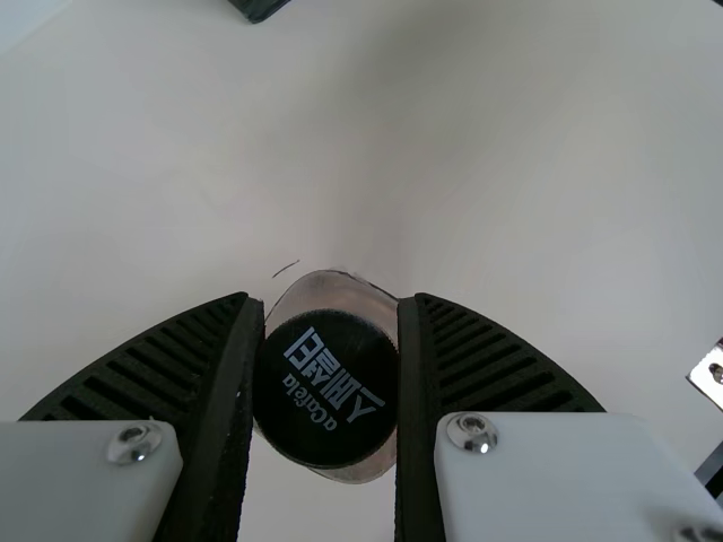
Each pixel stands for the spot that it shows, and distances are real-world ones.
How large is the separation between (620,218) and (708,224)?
0.061 m

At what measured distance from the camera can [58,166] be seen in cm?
34.9

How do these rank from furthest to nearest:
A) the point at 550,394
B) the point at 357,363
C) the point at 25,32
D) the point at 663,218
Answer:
the point at 25,32 > the point at 663,218 > the point at 357,363 > the point at 550,394

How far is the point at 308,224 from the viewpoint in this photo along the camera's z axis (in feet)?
1.071

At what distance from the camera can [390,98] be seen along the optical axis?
348 millimetres

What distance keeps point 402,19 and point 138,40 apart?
8.91 inches

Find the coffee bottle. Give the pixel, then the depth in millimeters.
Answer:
[324,390], 108 millimeters

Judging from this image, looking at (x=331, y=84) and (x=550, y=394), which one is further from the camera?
(x=331, y=84)

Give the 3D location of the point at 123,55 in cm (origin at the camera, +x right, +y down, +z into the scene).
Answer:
(-20.2, -17.7, 37.1)

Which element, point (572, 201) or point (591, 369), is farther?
point (572, 201)

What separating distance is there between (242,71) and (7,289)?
9.70 inches

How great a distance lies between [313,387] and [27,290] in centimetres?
32.3

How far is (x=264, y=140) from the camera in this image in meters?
0.345

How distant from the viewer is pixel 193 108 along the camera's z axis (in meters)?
0.355

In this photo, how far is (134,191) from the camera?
34.1 centimetres

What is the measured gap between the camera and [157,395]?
85 mm

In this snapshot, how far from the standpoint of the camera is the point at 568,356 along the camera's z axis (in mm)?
295

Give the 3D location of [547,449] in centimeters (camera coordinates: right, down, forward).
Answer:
(2.8, 2.8, 6.6)
